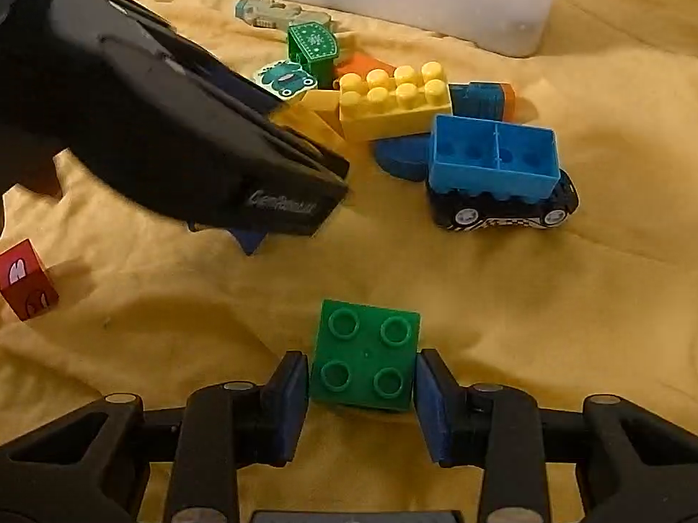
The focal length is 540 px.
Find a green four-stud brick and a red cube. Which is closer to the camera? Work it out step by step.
Green four-stud brick: pixel (365, 354), depth ≈ 13.9 cm
Red cube: pixel (25, 288), depth ≈ 17.4 cm
Depths: 13.9 < 17.4
Closer: green four-stud brick
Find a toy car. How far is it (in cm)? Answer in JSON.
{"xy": [493, 169], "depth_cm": 19.1}
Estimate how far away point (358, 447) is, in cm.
15.7
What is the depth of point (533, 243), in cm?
20.9
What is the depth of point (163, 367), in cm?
17.1
